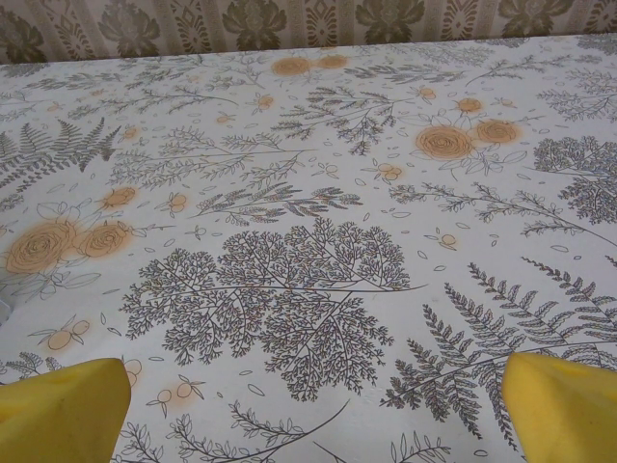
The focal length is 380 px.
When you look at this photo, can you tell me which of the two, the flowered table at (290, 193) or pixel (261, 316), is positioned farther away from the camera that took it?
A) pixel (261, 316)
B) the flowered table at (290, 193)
B) the flowered table at (290, 193)
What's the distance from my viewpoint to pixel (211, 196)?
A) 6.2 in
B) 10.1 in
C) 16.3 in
B) 10.1 in
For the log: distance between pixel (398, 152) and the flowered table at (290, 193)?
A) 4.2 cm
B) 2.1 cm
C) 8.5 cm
C) 8.5 cm
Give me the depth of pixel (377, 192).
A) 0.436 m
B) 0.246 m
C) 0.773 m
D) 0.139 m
B) 0.246 m
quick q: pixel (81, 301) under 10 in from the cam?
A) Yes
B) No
A) Yes
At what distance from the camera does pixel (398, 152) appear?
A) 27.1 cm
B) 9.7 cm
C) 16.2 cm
A) 27.1 cm
